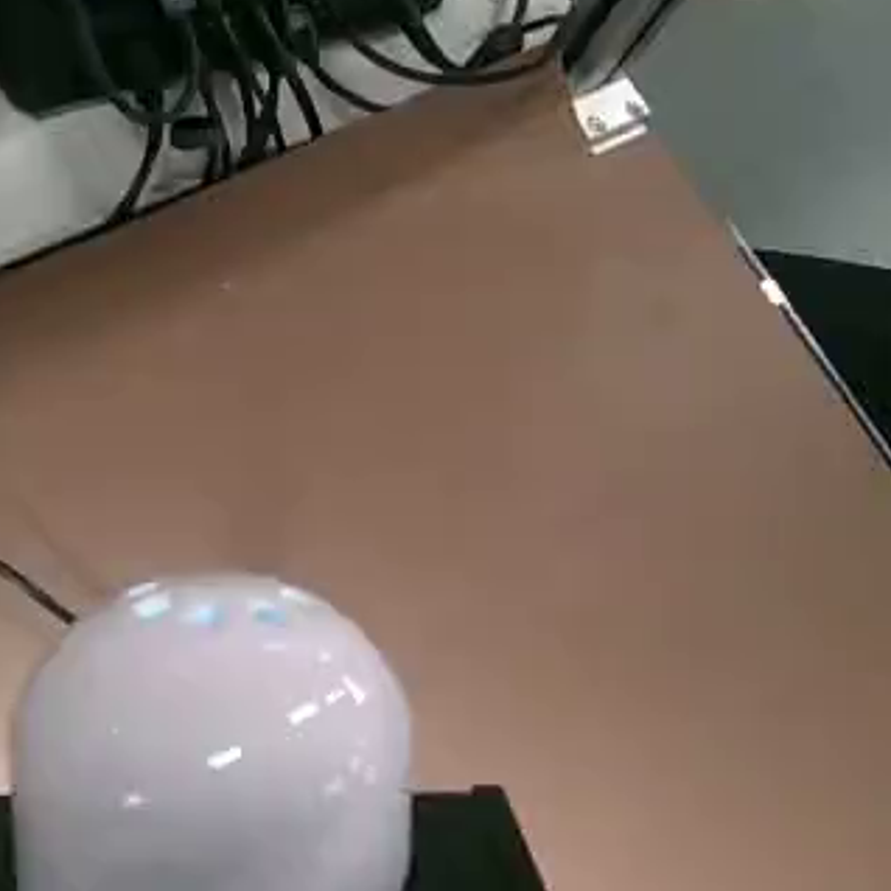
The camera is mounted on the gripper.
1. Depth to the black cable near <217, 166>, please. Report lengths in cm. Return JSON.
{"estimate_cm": 58}
